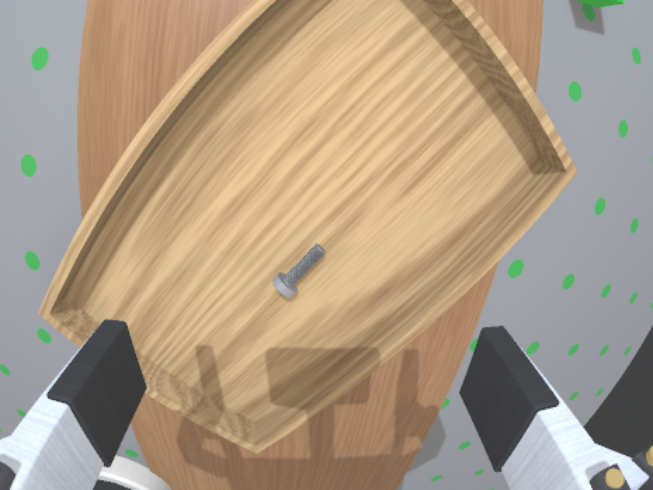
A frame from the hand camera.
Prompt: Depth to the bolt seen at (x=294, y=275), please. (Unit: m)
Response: 0.149 metres.

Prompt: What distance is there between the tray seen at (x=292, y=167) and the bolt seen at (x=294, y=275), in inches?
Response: 1.8 inches.

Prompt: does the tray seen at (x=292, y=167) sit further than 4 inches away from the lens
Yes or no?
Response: Yes.

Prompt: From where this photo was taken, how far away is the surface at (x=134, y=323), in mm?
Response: 159 millimetres.

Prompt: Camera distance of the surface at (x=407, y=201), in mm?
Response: 151 millimetres.

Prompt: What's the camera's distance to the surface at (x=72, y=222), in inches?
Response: 5.5 inches.

